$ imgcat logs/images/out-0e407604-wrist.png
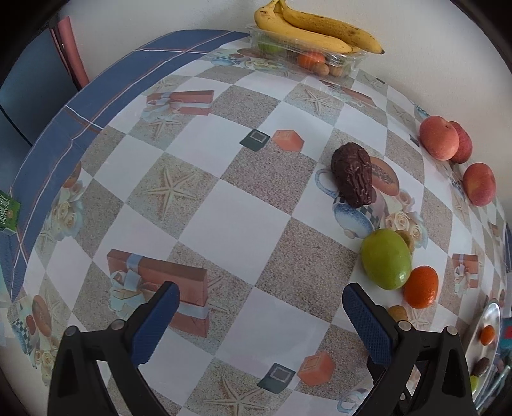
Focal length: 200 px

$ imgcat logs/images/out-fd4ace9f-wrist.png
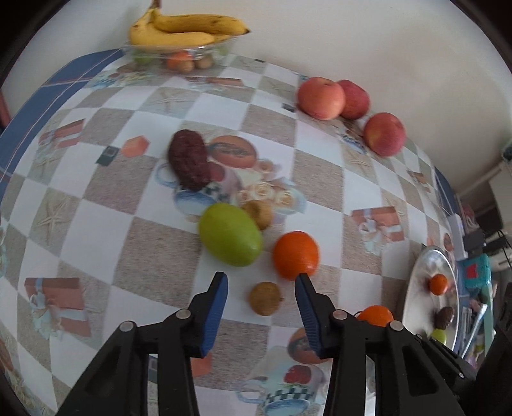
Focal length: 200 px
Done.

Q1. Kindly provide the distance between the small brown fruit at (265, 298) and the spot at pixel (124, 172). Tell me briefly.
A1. 0.167 m

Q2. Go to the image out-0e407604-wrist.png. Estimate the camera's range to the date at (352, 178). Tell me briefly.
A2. 0.144 m, roughly.

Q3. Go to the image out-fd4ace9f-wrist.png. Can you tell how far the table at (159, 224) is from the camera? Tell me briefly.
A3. 0.147 m from the camera.

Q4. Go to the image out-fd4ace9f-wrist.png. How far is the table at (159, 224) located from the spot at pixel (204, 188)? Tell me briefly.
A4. Around 0.051 m.

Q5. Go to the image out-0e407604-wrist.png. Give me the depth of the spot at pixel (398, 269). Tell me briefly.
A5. About 0.114 m from the camera.

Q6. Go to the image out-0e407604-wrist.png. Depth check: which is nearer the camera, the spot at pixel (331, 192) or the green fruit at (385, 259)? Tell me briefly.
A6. The green fruit at (385, 259), I think.

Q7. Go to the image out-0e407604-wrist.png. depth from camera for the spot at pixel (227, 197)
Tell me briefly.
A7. 0.153 m, roughly.

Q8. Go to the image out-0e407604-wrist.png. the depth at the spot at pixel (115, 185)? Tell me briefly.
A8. Somewhere near 0.149 m.

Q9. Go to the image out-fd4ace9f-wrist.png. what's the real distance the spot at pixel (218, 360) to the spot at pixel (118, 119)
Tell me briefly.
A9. 0.269 m or so.

